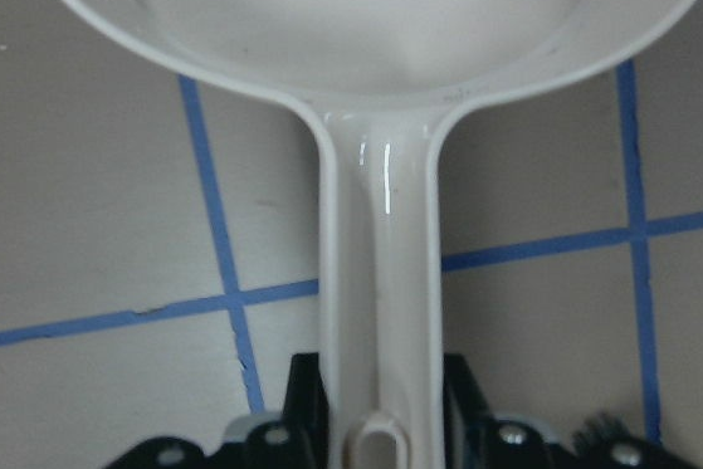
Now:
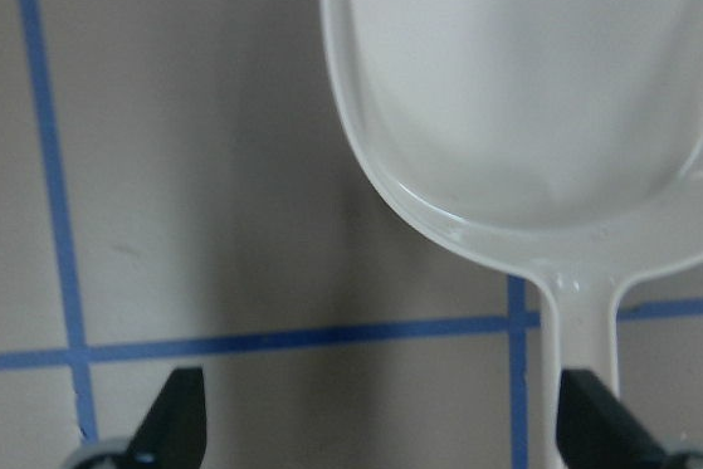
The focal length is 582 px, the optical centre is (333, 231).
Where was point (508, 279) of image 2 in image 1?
[627, 193]
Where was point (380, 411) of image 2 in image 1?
[510, 327]
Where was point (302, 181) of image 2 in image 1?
hidden
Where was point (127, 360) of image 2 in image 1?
[277, 300]
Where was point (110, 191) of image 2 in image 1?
[245, 151]
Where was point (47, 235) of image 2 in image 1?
[195, 196]
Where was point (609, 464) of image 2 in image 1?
on the gripper
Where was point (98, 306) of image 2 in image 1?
[247, 254]
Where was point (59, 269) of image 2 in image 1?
[210, 225]
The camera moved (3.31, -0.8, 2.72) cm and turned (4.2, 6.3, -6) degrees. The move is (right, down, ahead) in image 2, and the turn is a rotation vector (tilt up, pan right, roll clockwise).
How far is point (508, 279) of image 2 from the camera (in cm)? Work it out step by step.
Match in image 1: (627, 193)
Lens distortion: small
With the camera's turn undone = (627, 193) rotated by (-4.2, -6.3, 6) degrees = (551, 263)
Disparity in x = 551 - 508 = 43 px
Pixels from centre = 551 - 333 = 218 px
Depth = (focal length · move right - pixels from centre · move ahead) / disparity = (582 · 3.31 - 218 · 2.72) / 43 = (1926.42 - 592.96) / 43 = 1333.46 / 43 = 31.0 cm
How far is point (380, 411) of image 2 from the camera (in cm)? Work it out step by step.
Match in image 1: (510, 327)
Lens distortion: small
With the camera's turn undone = (510, 327) rotated by (-4.2, -6.3, 6) degrees = (431, 383)
Disparity in x = 431 - 380 = 51 px
Pixels from centre = 431 - 333 = 98 px
Depth = (focal length · move right - pixels from centre · move ahead) / disparity = (582 · 3.31 - 98 · 2.72) / 51 = (1926.42 - 266.56) / 51 = 1659.86 / 51 = 32.5 cm
